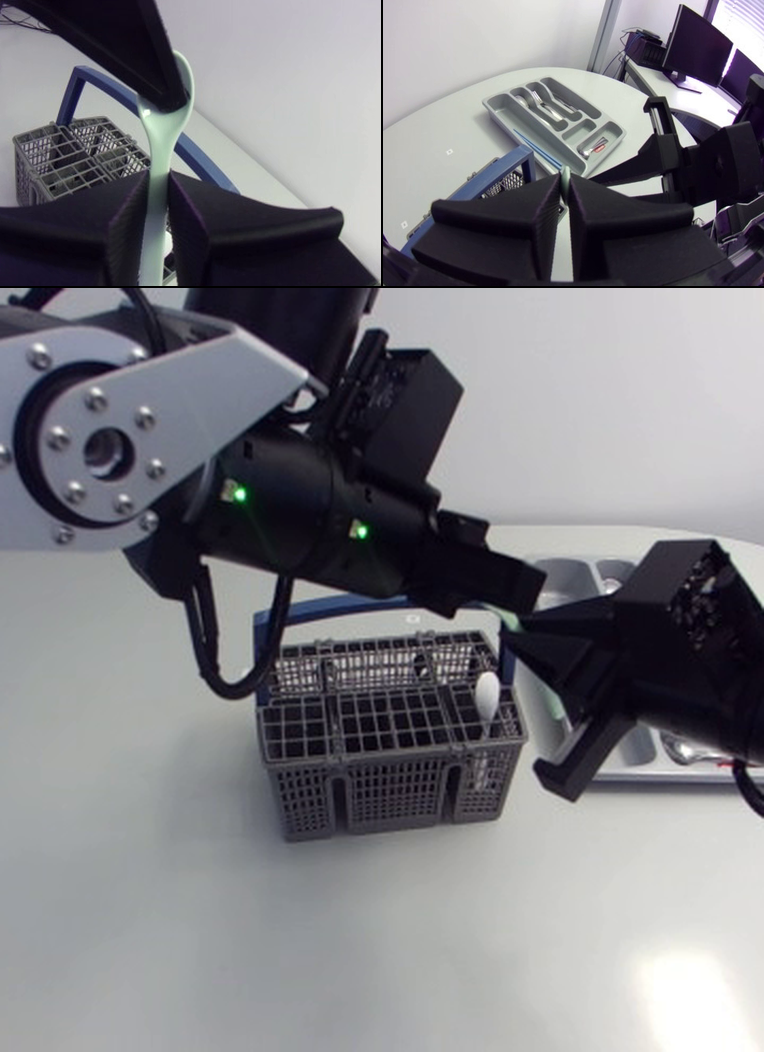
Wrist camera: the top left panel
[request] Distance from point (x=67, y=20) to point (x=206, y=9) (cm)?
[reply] 76.6 centimeters
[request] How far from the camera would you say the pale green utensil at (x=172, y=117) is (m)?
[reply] 0.100 meters
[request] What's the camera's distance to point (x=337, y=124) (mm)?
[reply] 573 millimeters
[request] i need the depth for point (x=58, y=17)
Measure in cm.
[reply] 6.7 centimeters
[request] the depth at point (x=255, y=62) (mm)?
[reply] 673 millimeters
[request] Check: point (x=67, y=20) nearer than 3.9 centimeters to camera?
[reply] no
